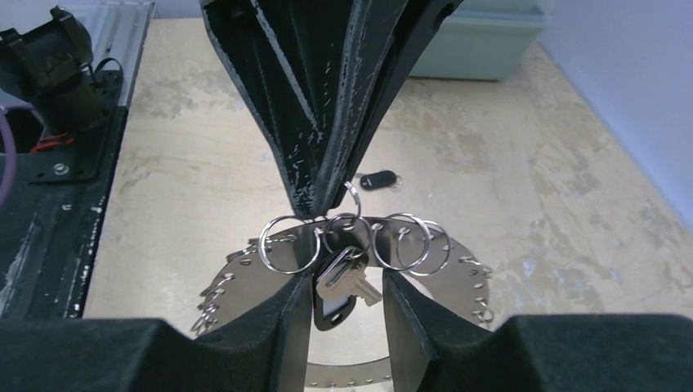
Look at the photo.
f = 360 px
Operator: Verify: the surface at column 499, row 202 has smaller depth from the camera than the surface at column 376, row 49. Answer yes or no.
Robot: No
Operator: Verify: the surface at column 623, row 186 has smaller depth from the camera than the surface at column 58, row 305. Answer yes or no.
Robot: No
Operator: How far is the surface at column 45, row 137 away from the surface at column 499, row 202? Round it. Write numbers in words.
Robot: Twenty-two inches
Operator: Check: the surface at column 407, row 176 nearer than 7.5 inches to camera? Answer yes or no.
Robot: No
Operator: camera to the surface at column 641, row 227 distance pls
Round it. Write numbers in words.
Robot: Eighteen inches
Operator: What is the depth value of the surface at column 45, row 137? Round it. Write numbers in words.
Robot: Seventeen inches
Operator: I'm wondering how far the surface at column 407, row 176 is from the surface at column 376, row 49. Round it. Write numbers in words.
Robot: Fifteen inches
